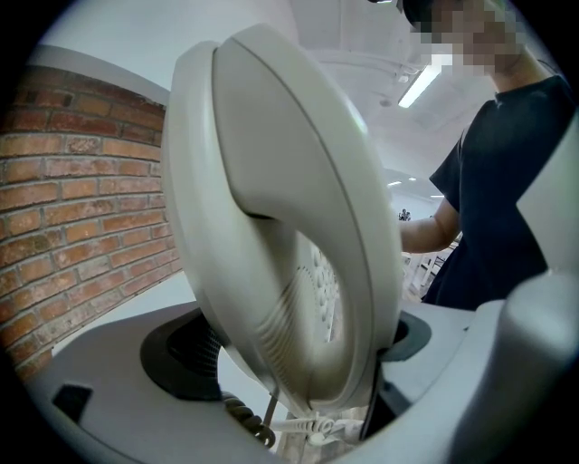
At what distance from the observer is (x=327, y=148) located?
0.052 m

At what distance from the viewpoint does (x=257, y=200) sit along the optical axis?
0.065 meters

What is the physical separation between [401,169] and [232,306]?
12.456 ft

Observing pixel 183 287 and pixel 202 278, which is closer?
pixel 202 278

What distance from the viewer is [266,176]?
0.060m

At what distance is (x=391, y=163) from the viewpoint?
2.499m

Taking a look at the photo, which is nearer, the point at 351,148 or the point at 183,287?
the point at 351,148

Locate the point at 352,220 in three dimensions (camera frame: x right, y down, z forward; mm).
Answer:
(26, -4, 54)

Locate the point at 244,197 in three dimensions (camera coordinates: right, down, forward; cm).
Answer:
(-2.3, -1.7, 6.5)

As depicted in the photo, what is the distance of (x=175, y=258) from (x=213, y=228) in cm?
67.7

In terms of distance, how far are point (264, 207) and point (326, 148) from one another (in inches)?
1.53

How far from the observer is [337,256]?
6.2cm

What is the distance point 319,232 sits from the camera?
0.062 meters

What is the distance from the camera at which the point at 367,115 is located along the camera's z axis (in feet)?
6.970

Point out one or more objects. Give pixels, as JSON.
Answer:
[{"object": "ceiling tube", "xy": [418, 86]}, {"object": "close telephone", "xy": [271, 227]}]

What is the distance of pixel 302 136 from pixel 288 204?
0.031 m

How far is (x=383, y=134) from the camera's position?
2.237 metres
